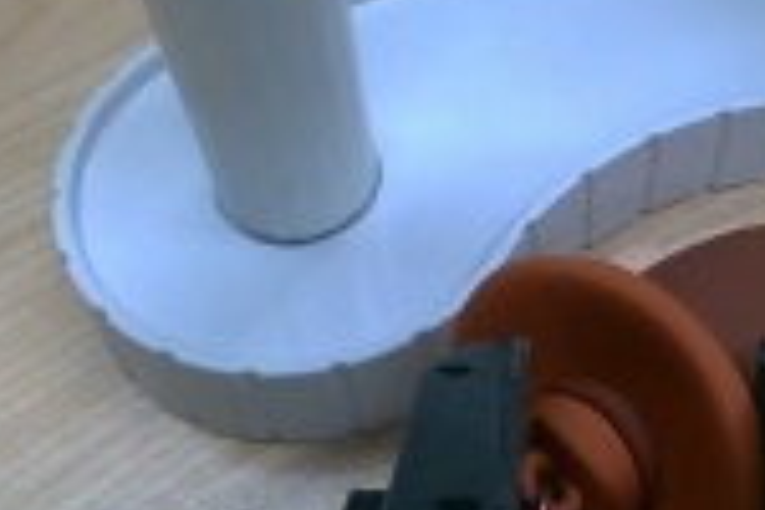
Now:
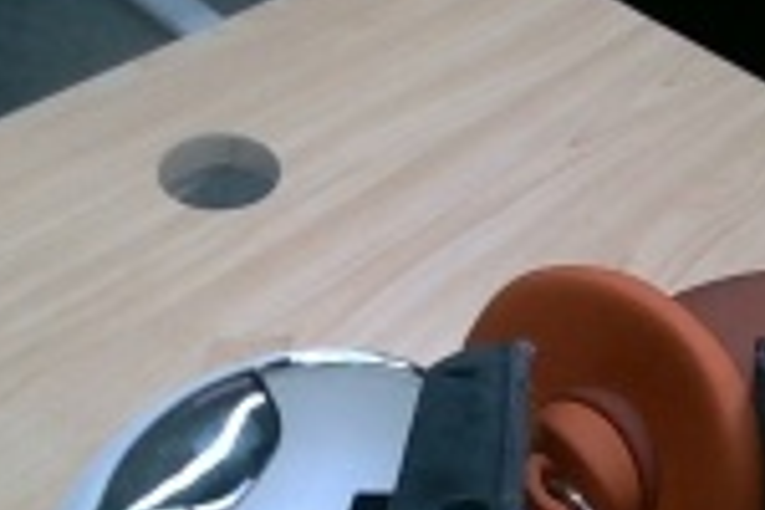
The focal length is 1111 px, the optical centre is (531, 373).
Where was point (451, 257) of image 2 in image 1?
out of view
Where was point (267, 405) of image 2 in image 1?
out of view
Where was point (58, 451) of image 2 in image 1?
out of view
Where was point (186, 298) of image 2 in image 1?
out of view
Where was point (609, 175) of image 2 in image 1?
out of view
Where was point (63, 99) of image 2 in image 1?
out of view
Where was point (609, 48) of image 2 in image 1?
out of view
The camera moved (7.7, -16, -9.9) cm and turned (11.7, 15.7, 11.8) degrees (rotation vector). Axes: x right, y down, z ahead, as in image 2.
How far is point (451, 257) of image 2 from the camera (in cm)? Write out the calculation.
Same point in image 1: out of view, so can't triangulate
Depth: about 44.8 cm
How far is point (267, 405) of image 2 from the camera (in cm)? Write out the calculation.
Same point in image 1: out of view, so can't triangulate
Depth: about 24.3 cm
